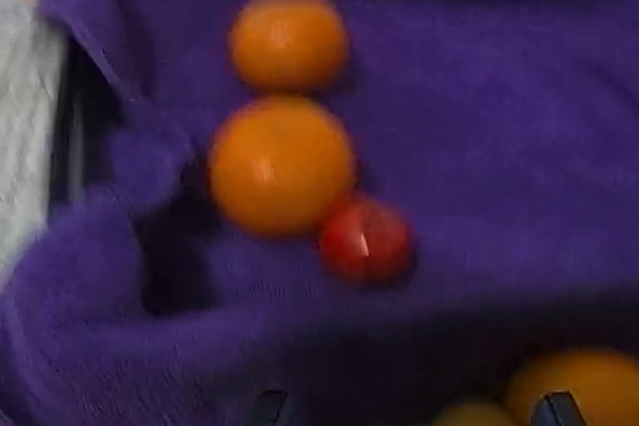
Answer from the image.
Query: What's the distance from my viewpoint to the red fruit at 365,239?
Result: 16.5cm.
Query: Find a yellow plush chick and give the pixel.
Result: I can't see the yellow plush chick here.
